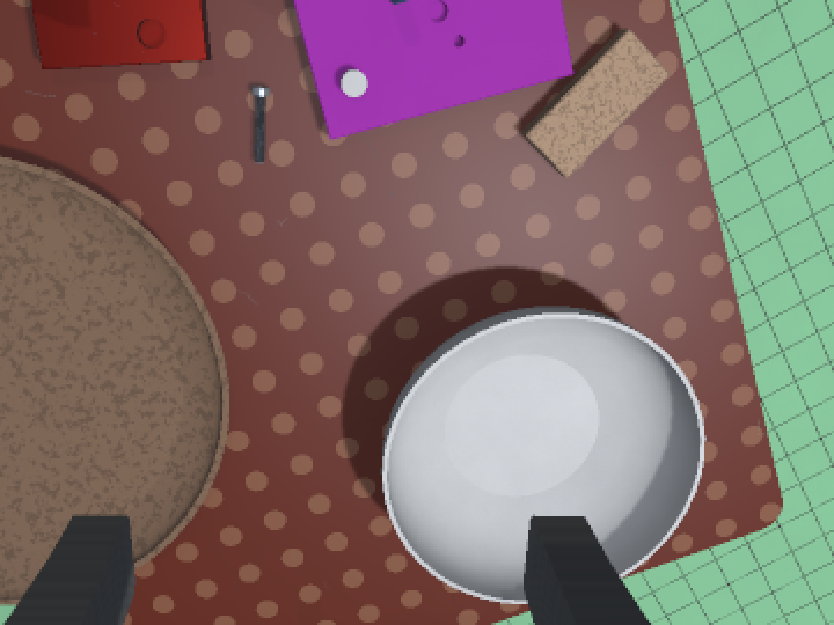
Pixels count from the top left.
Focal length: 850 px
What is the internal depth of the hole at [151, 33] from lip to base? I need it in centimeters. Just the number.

0.6

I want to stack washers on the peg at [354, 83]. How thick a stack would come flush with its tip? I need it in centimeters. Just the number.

0.7

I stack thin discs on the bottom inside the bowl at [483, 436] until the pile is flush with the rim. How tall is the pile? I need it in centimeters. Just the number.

4.2

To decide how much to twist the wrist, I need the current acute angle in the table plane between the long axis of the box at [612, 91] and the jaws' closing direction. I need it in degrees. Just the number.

48

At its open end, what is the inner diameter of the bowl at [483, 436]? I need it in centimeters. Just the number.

14.4

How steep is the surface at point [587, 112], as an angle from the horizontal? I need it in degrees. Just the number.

0

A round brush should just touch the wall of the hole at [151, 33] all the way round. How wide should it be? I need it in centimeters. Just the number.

1.2

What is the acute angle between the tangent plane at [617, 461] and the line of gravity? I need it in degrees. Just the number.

59

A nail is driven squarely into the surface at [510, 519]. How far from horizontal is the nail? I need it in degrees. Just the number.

61

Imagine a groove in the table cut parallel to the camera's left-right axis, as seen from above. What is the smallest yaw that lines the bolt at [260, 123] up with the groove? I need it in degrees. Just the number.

85

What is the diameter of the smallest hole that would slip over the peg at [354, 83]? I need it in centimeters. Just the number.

1.1

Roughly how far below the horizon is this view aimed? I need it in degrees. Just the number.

70

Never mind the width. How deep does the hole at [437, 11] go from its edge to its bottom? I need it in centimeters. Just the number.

0.4

